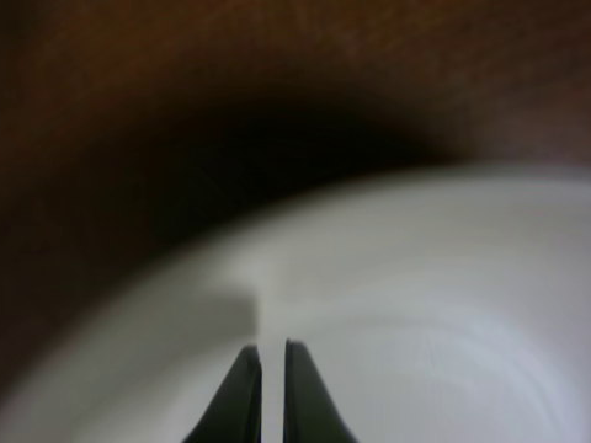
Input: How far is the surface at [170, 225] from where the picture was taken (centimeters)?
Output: Close to 10.5 cm.
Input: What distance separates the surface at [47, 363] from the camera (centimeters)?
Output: Around 10.9 cm.
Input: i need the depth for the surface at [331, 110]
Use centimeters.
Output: About 10.3 cm.
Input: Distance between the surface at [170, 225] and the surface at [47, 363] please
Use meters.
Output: 0.055 m
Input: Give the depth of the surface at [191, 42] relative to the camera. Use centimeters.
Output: 9.7 cm, roughly.
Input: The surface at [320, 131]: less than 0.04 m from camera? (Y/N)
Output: N
